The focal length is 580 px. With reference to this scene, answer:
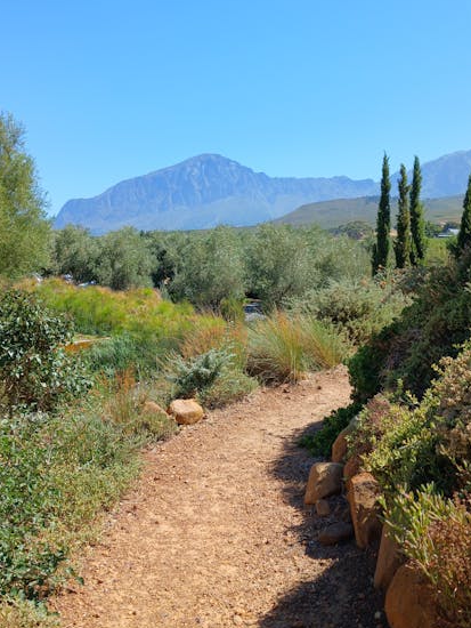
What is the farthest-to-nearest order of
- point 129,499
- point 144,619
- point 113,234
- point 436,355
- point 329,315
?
point 113,234 → point 329,315 → point 129,499 → point 436,355 → point 144,619

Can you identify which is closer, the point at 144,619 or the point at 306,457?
the point at 144,619

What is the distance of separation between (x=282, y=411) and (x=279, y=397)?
0.50m

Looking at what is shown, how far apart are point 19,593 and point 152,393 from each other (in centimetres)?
396

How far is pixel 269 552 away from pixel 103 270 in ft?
81.7

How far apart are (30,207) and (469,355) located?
21.0 meters

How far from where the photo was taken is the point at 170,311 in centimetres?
1487

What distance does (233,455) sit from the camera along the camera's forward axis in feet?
18.5

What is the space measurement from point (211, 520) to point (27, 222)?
19234 mm

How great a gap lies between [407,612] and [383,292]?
25.2 feet

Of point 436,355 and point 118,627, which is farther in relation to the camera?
point 436,355

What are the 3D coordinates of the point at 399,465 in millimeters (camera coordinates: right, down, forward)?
(837, 771, 2978)

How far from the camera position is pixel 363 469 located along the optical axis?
3.83 meters

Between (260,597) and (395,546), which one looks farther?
(260,597)

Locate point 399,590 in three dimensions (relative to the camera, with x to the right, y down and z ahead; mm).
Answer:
(698, 1177, 2485)

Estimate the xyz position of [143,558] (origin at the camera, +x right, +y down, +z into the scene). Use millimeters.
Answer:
(-623, 1649, 3894)

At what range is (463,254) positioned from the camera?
15.7 ft

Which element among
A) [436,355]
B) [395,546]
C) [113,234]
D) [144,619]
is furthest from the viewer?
[113,234]

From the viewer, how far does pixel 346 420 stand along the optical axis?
522 cm

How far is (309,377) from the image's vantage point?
7.93m

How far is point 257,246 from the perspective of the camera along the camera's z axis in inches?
692

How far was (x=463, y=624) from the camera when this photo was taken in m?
1.79

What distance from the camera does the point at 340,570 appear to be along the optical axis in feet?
10.9
